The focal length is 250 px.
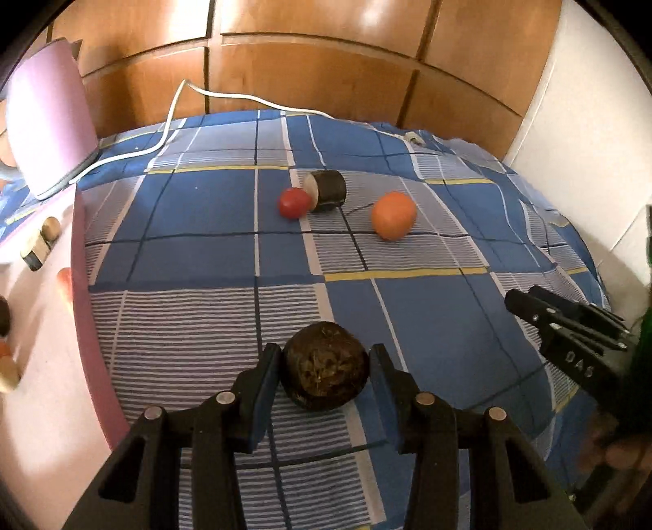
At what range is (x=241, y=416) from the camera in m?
0.07

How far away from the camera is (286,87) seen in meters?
0.34

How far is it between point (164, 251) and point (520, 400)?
0.916 feet

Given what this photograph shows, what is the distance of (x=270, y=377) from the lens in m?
0.09

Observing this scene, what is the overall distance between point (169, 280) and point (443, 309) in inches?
7.54

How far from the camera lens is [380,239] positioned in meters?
0.20

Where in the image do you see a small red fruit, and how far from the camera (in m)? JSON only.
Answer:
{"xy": [292, 203], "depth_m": 0.188}

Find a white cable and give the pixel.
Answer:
[228,96]

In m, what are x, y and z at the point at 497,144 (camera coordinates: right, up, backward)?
(0.482, 0.385, -0.489)

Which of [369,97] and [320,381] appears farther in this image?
[369,97]

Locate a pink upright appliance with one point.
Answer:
(49,118)

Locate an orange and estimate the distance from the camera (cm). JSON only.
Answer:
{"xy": [393, 215], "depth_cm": 18.3}

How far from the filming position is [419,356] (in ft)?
0.46

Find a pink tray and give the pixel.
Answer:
(88,326)

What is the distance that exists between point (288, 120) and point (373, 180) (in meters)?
0.18

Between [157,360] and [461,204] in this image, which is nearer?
[157,360]

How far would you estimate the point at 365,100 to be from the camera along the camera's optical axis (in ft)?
1.26

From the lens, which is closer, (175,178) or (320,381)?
(320,381)

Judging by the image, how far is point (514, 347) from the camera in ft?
0.50

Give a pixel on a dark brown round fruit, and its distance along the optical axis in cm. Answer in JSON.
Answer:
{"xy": [325, 364], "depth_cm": 10.0}

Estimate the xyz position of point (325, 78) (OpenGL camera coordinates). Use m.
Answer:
(0.003, 0.368, -0.339)

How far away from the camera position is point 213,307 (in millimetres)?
138

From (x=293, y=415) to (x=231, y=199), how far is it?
0.591 feet
